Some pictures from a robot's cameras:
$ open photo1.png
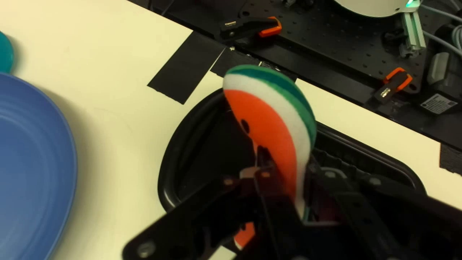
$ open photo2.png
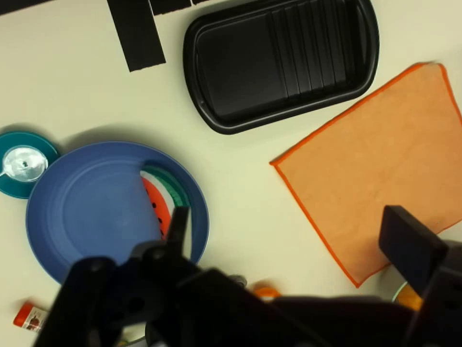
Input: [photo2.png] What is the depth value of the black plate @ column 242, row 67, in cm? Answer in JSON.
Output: {"answer_cm": 48.0}
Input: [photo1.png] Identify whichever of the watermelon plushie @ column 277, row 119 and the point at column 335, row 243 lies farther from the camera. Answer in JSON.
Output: {"answer": "watermelon plushie @ column 277, row 119"}
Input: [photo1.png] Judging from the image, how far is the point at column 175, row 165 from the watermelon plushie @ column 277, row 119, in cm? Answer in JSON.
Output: {"answer_cm": 13.6}
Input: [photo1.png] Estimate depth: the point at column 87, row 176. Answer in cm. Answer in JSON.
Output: {"answer_cm": 25.8}
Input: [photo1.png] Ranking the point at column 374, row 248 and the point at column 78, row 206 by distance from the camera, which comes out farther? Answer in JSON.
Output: {"answer": "point at column 78, row 206"}
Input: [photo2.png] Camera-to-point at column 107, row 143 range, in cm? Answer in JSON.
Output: {"answer_cm": 45.4}
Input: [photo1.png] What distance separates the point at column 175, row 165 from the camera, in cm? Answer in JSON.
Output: {"answer_cm": 24.6}
